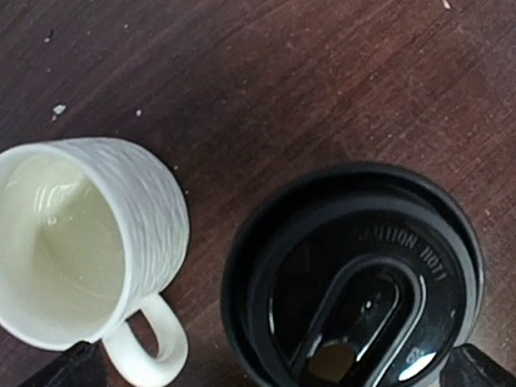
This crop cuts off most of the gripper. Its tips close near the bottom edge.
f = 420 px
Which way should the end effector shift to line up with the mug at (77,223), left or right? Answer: left
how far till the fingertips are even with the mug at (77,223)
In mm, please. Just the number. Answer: 133
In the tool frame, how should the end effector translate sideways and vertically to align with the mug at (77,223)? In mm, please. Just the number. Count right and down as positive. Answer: (-120, 48)
